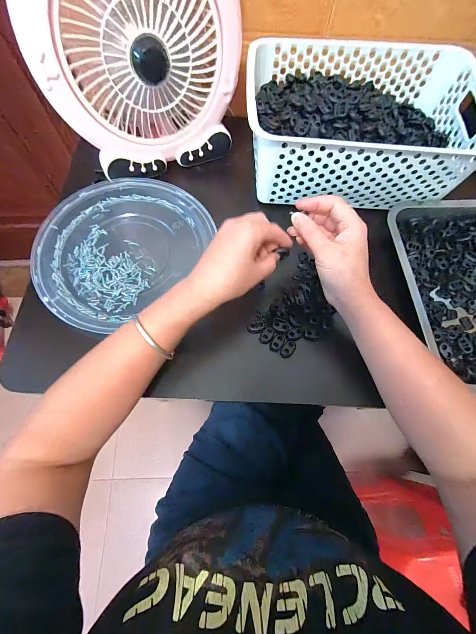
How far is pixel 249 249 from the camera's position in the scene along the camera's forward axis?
0.264 metres

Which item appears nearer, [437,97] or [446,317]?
[446,317]

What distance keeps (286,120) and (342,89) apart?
10.0 cm

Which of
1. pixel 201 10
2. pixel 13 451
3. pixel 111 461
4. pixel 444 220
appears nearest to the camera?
pixel 13 451

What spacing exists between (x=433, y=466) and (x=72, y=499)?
1.121 ft

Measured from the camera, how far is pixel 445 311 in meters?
0.364

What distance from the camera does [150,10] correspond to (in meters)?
0.306

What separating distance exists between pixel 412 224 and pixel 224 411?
0.399 metres

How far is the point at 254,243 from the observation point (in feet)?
0.873

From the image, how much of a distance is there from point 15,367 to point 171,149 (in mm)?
368

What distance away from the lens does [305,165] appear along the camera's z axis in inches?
13.85

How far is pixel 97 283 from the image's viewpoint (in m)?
0.351

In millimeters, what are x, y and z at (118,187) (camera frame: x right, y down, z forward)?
(-180, -193, 410)

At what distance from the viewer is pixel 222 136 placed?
17.13 inches

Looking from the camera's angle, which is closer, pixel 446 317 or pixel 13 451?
pixel 13 451

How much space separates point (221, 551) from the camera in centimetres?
22.4

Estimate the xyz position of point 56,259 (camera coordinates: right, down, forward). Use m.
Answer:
(-0.244, -0.077, 0.364)

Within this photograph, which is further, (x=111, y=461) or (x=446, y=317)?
(x=111, y=461)

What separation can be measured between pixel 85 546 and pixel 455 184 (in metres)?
1.285

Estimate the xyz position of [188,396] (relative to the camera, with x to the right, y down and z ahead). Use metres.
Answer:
(-0.061, 0.097, 0.328)

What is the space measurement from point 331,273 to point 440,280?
0.203 m

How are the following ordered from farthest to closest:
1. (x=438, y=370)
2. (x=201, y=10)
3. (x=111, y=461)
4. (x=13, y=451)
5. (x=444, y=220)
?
(x=111, y=461), (x=444, y=220), (x=201, y=10), (x=438, y=370), (x=13, y=451)

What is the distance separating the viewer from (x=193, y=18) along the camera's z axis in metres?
0.326
